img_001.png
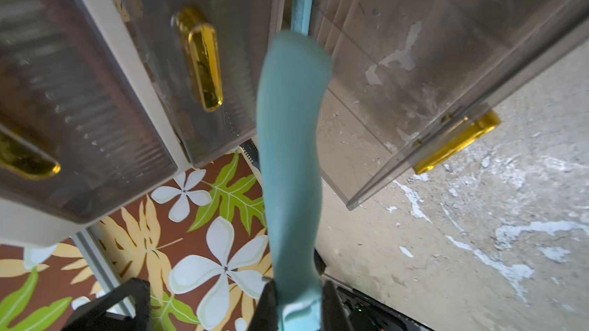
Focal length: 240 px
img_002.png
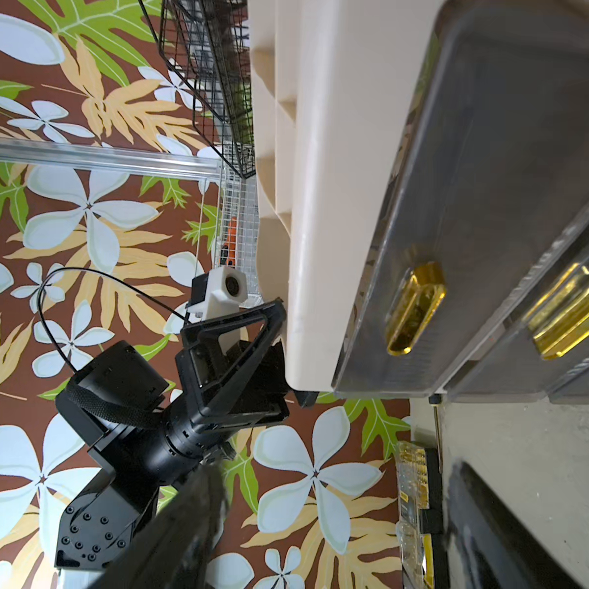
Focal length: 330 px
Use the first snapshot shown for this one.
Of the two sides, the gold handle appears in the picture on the left.
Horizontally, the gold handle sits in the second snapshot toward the right.
